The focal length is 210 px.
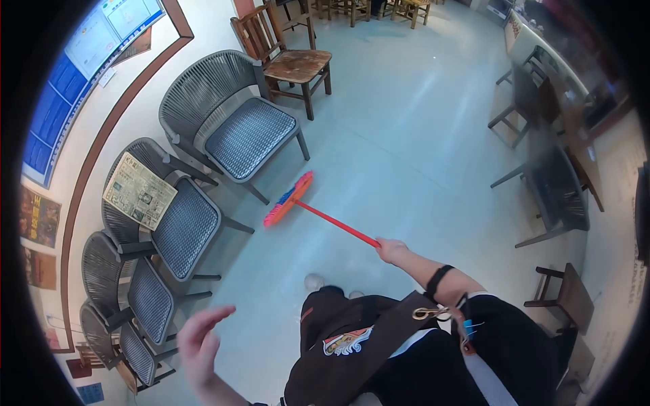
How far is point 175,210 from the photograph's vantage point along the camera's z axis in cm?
87.5

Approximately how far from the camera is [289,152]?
3.939 feet

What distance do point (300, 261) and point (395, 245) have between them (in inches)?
33.47

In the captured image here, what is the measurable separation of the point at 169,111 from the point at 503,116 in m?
2.30

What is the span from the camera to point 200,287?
3.716ft

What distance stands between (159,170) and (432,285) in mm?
1215

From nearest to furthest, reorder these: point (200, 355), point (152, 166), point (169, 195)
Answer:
point (200, 355) < point (152, 166) < point (169, 195)

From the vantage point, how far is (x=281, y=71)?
1.05 metres

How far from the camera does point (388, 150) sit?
195.5 cm

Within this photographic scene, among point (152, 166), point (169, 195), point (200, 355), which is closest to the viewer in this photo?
point (200, 355)

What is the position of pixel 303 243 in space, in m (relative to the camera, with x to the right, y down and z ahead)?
(-0.219, 0.204, 1.401)

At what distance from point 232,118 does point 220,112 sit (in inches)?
10.92

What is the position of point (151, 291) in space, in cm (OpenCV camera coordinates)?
(-104.4, 43.9, 75.6)

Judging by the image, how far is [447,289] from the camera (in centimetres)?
34.3

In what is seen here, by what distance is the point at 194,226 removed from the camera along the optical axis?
85.7cm

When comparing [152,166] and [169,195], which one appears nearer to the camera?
[152,166]

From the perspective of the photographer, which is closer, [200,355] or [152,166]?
[200,355]

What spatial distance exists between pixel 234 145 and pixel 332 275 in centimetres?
95.2

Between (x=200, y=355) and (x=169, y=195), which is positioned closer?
(x=200, y=355)

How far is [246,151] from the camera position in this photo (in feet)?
3.10

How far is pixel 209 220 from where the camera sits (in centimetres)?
86.6

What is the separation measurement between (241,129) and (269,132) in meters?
0.19

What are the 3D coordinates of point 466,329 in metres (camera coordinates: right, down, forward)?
(0.142, 0.126, 0.166)
